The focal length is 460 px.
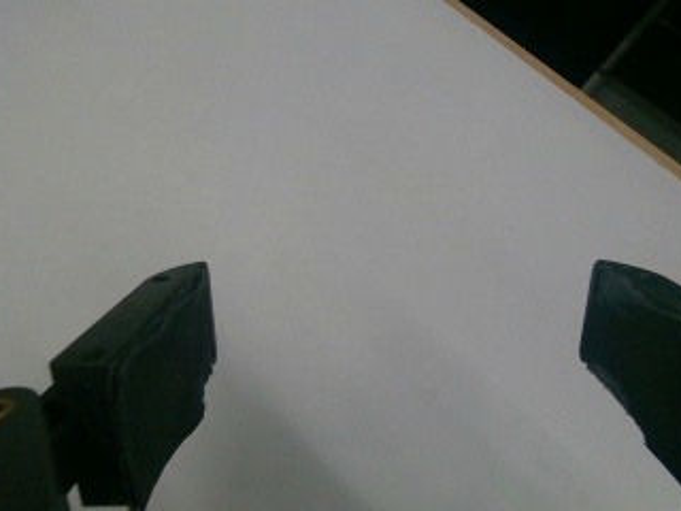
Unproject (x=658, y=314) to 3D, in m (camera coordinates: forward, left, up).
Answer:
(0.073, -0.052, -0.010)

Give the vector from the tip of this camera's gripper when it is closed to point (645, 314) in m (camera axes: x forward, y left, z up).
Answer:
(-0.036, -0.038, -0.003)

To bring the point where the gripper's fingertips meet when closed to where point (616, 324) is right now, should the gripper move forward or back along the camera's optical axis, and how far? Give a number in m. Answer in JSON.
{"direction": "back", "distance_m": 0.029}

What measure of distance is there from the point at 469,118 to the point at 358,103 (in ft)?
0.265

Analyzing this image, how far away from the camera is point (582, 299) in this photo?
217mm

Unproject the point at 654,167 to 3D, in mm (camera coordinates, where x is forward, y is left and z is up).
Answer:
(350, -245, 69)

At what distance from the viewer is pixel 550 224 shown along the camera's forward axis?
0.812 ft

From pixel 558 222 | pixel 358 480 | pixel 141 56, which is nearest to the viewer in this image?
pixel 358 480

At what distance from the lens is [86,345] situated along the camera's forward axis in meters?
0.065

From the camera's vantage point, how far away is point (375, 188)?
215 mm

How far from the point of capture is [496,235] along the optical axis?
0.739 ft

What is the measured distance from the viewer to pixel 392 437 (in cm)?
14.2

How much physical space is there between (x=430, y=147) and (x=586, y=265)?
4.05 inches

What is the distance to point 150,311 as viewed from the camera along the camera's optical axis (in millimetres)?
74

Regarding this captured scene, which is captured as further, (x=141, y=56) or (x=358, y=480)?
(x=141, y=56)

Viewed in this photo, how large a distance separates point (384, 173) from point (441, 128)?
2.73 inches

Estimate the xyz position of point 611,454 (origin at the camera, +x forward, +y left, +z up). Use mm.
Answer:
(166, -100, -74)

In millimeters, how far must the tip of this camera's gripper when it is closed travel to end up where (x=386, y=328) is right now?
59

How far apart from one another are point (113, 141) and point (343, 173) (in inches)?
3.71

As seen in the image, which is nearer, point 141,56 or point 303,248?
point 303,248

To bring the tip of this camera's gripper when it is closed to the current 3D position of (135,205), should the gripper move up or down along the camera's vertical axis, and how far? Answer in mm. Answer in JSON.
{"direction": "up", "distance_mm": 24}

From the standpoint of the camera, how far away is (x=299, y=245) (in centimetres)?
17.7

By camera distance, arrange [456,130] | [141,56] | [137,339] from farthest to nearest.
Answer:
[456,130] → [141,56] → [137,339]

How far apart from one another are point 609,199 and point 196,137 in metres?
0.253

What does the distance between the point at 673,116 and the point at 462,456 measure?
5.550 ft

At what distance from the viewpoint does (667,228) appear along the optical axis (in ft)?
0.964

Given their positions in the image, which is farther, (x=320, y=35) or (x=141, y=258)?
(x=320, y=35)
